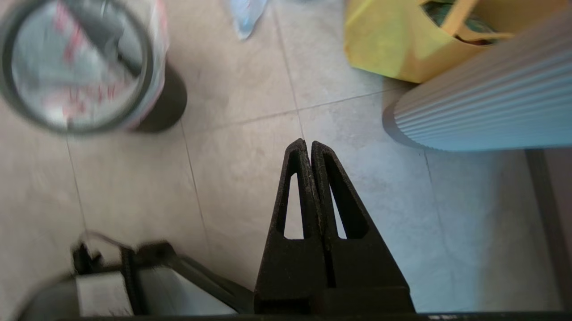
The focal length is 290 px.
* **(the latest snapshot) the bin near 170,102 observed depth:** 25.6 in
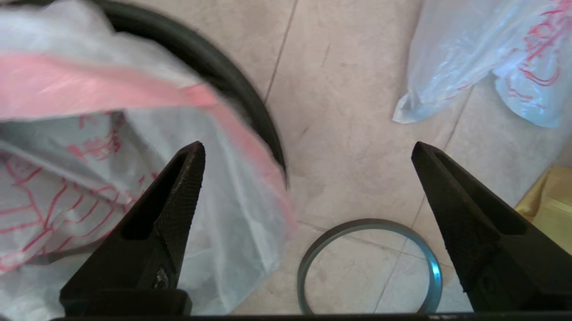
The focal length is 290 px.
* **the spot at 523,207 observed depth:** 19.0 in
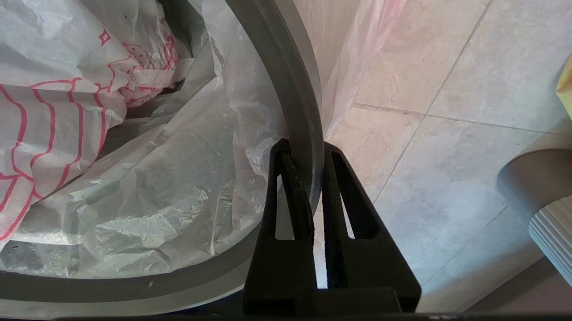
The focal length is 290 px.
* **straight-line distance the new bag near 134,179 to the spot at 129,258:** 2.0 in
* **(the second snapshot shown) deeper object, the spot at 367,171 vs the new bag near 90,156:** The spot at 367,171
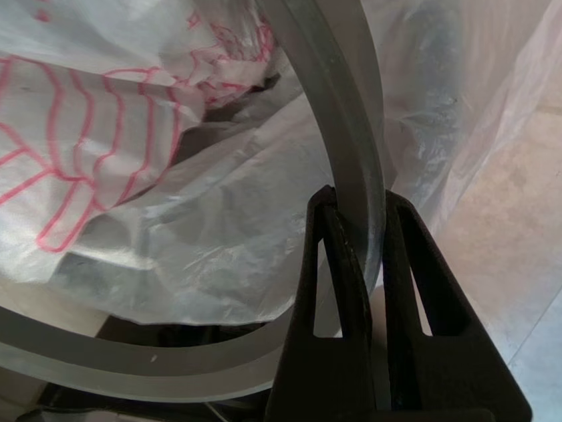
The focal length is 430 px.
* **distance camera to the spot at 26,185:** 7.9 in
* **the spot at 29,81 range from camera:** 7.5 in
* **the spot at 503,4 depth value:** 12.4 in
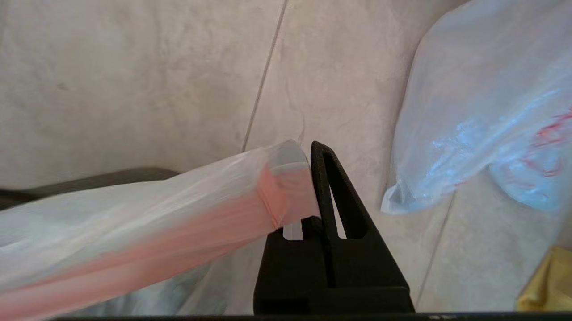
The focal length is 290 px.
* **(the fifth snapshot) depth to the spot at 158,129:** 14.2 in
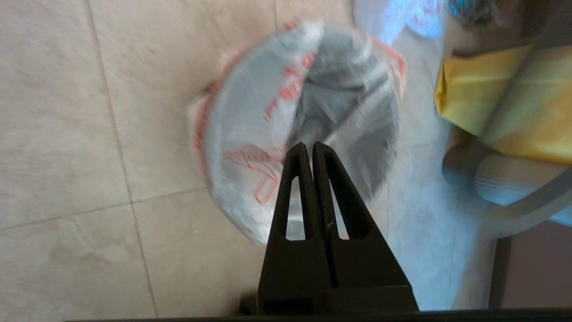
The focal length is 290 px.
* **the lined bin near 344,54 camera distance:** 12.7 in
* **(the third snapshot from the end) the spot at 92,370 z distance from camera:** 7.6 in
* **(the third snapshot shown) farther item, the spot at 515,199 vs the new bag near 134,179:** The spot at 515,199
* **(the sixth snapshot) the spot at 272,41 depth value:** 10.8 in
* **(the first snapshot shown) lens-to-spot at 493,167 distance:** 29.3 in
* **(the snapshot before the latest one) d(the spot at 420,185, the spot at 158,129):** 12.8 in
